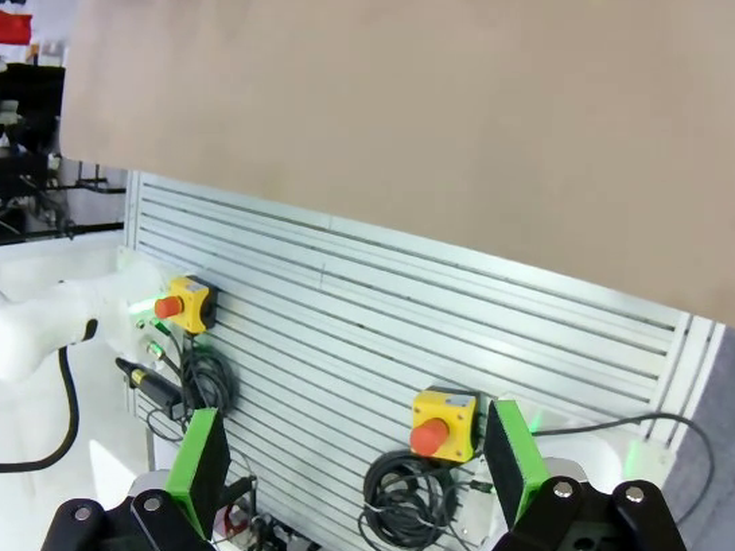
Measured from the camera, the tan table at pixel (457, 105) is 17.0 inches away.
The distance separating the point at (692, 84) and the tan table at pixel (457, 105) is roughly 8.6 inches.
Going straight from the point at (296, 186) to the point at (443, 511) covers 18.8 inches.
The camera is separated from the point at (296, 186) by 21.3 inches.
